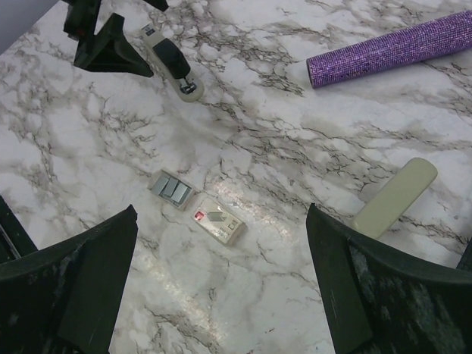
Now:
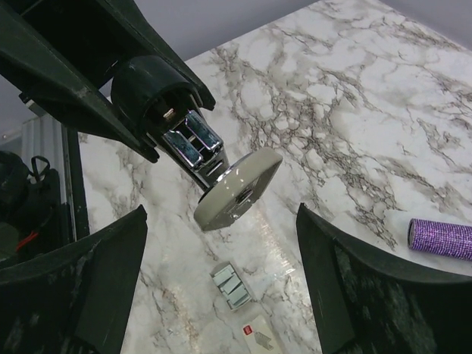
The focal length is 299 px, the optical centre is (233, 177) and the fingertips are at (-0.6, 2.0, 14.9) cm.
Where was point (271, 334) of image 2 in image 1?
[222, 209]
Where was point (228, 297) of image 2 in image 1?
[172, 199]
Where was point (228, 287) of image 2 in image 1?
[168, 190]
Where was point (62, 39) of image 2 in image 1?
out of view
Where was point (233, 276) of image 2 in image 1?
[170, 179]
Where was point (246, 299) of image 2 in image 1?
[189, 193]
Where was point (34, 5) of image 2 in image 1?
out of view
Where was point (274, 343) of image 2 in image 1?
[227, 214]
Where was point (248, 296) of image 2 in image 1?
[190, 190]
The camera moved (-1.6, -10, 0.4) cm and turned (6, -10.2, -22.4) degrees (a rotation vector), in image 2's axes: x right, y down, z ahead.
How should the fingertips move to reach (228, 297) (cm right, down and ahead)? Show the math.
Match in image 1: (172, 199)
Lens distortion: small
Corrected for the turn = (172, 199) rotated by (-6, 10.2, 22.4) degrees = (215, 215)
Shift in y = 215 - 297 = -82 px
Pixels from centre = 215 - 177 = 38 px
Depth = (focal length · move down - pixels from centre · move ahead) / shift = (299 · (-10) - 38 · 0.4) / (-82) = (-2990 - 15.2) / (-82) = -3005.2 / (-82) = 36.6 cm
Right of the camera = (x - centre x) · depth / focal length = (228 - 233) · 36.6 / 299 = -0.6 cm
Down from the camera = (y - centre y) · depth / focal length = (297 - 177) · 36.6 / 299 = 14.7 cm
Offset = (right, down, depth) - fingertips = (-0.6, 14.7, 36.6) - (-0.6, 2.0, 14.9) = (0.0, 12.7, 21.7) cm
Between the fingers? no
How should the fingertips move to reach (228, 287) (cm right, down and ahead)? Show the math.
Match in image 1: (168, 190)
Lens distortion: small
Corrected for the turn = (168, 190) rotated by (-6, 10.2, 22.4) degrees = (215, 205)
Shift in y = 205 - 287 = -82 px
Pixels from centre = 205 - 177 = 28 px
Depth = (focal length · move down - pixels from centre · move ahead) / shift = (299 · (-10) - 28 · 0.4) / (-82) = (-2990 - 11.2) / (-82) = -3001.2 / (-82) = 36.6 cm
Right of the camera = (x - centre x) · depth / focal length = (228 - 233) · 36.6 / 299 = -0.6 cm
Down from the camera = (y - centre y) · depth / focal length = (287 - 177) · 36.6 / 299 = 13.5 cm
Offset = (right, down, depth) - fingertips = (-0.6, 13.5, 36.6) - (-0.6, 2.0, 14.9) = (0.0, 11.5, 21.7) cm
Between the fingers? no
